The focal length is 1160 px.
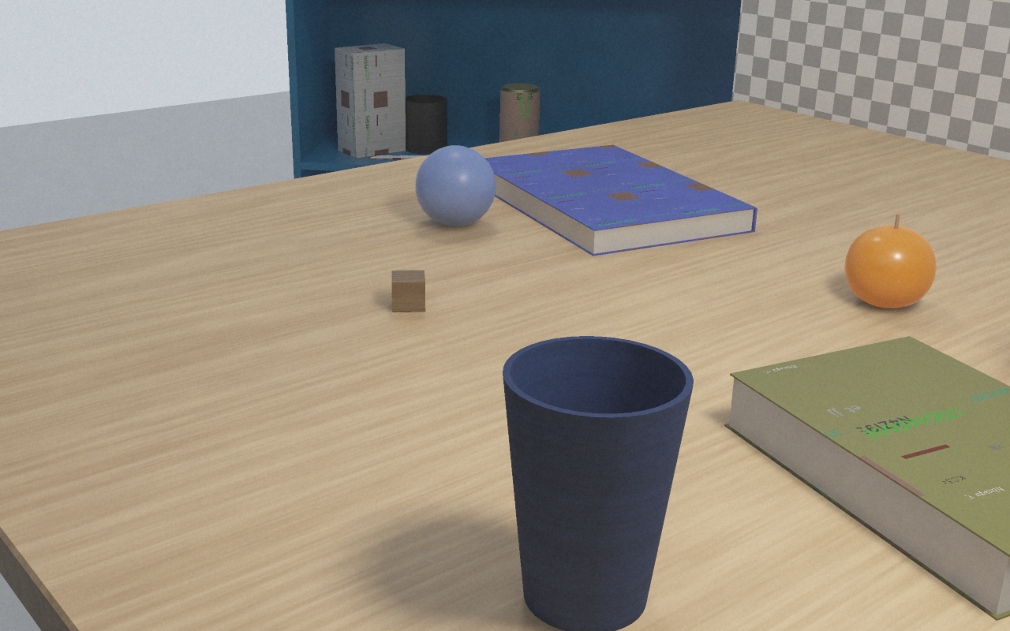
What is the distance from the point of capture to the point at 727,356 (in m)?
0.736

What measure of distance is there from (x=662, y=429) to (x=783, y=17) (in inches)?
42.36

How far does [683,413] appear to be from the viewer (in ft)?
1.464

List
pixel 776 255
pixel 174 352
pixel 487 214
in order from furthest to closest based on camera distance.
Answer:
pixel 487 214, pixel 776 255, pixel 174 352

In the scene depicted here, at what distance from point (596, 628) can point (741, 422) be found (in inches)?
7.81

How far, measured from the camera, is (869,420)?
58.7 centimetres

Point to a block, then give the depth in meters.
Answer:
(408, 291), 0.786 meters

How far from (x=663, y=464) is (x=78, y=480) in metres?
0.304

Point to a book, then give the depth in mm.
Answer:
(615, 199), 976 mm

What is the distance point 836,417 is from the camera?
1.931 feet

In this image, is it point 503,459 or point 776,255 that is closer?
point 503,459

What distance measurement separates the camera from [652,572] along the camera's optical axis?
1.580 feet

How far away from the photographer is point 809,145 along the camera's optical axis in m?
1.259

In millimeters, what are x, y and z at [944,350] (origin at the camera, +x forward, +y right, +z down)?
(752, 284, 23)

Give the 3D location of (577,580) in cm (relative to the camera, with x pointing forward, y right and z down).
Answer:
(46.2, 2.9, 10.6)

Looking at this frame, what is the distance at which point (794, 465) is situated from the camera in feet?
1.964

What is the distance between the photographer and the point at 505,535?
54.0cm

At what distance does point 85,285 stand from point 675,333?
416 millimetres

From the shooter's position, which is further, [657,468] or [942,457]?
[942,457]
